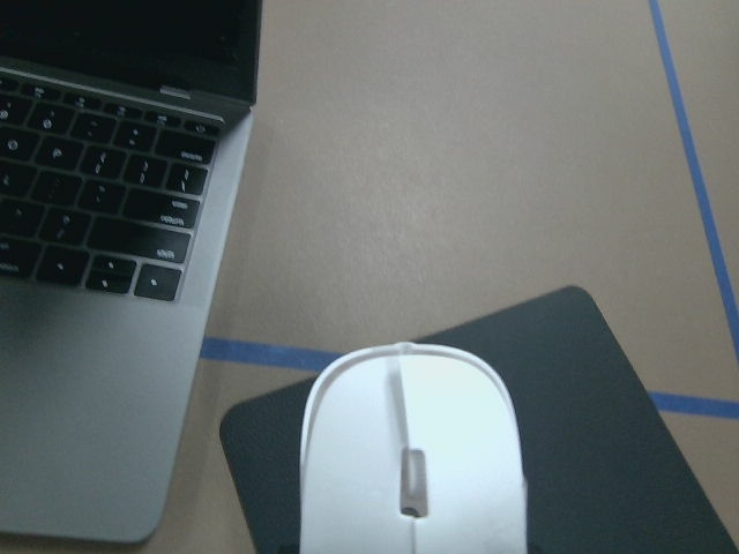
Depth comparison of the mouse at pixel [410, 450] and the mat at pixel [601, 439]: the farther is the mat.
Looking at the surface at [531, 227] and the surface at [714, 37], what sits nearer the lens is the surface at [531, 227].
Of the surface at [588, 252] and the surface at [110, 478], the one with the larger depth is the surface at [588, 252].
